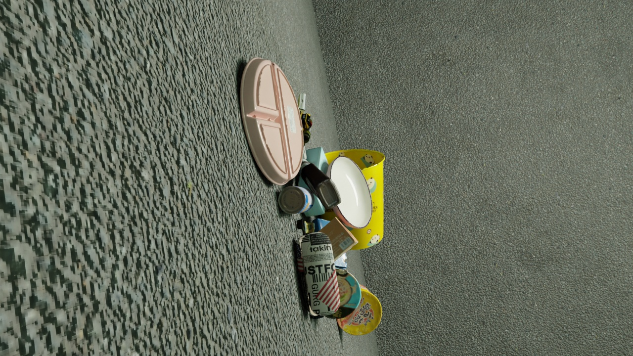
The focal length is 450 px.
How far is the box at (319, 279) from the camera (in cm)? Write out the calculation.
Edges: (314, 232), (326, 315)
Real size ≈ 17.0 cm
Apparent size = √((326 - 314)² + (315 - 232)²) = 84 px
Depth = focal length × real size / apparent size = 450 × 17.0 / 84 = 91.1 cm
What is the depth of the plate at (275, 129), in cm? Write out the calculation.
Edges: (256, 57), (285, 183)
Real size ≈ 23.1 cm
Apparent size = √((285 - 256)² + (183 - 57)²) = 129 px
Depth = focal length × real size / apparent size = 450 × 23.1 / 129 = 80.6 cm
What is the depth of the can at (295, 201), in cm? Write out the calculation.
Edges: (278, 200), (313, 200)
Real size ≈ 7.1 cm
Apparent size = 313 - 278 = 35 px
Depth = focal length × real size / apparent size = 450 × 7.1 / 35 = 91.3 cm
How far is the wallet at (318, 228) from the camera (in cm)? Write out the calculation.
Edges: (318, 218), (342, 269)
Real size ≈ 15.3 cm
Apparent size = √((342 - 318)² + (269 - 218)²) = 56 px
Depth = focal length × real size / apparent size = 450 × 15.3 / 56 = 122.9 cm
